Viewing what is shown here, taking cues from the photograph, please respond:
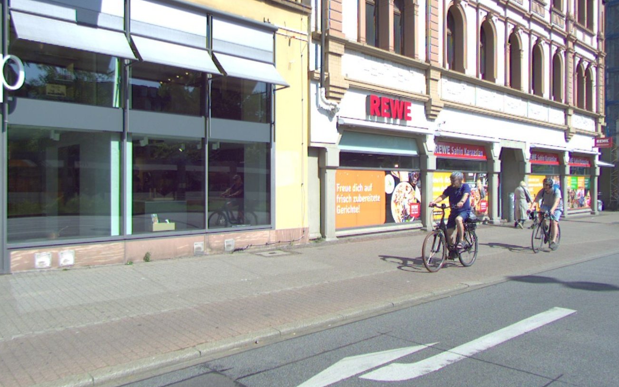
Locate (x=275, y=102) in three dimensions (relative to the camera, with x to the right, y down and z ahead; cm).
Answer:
(-79, -199, 1070)

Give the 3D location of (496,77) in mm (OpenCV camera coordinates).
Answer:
(6951, -4200, 18588)

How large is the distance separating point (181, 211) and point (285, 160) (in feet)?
13.4

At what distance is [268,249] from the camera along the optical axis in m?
10.3

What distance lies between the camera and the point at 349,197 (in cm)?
1306

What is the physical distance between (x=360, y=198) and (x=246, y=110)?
421 cm

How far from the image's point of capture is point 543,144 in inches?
836

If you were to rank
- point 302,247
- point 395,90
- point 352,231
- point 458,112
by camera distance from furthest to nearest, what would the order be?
point 458,112
point 395,90
point 352,231
point 302,247

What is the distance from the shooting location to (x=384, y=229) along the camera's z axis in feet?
46.2

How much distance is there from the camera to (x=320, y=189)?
12171 millimetres

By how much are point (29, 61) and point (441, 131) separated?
11965 millimetres

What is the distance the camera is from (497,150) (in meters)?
18.8

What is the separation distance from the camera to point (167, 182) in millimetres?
14475

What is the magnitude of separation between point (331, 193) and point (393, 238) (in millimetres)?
2098

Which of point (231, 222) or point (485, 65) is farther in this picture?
point (485, 65)

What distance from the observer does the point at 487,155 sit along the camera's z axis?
18.7 m

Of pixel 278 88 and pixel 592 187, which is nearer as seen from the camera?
pixel 278 88

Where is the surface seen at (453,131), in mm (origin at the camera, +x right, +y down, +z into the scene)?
(4660, -1968, 16082)

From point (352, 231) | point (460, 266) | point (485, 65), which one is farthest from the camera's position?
point (485, 65)

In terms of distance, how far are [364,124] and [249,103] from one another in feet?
11.5

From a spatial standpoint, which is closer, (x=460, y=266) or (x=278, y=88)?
(x=460, y=266)

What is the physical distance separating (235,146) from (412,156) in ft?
20.1

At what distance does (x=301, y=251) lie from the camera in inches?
397
